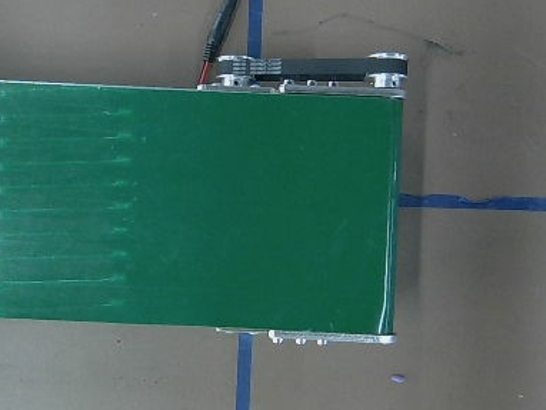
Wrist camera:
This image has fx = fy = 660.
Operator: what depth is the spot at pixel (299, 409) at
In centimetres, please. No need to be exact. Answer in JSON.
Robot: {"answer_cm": 49}
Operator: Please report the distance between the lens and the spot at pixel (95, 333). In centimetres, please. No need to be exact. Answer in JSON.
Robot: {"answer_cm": 47}
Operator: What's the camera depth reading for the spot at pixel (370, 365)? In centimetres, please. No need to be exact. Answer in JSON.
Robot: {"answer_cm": 49}
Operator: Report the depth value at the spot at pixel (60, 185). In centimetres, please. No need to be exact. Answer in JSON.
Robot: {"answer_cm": 40}
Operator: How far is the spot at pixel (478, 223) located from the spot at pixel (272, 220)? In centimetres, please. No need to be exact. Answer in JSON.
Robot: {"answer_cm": 17}
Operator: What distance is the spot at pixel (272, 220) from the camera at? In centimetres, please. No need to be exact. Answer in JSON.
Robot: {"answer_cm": 42}
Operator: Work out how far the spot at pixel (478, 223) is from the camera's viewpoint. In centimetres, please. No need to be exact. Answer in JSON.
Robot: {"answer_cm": 50}
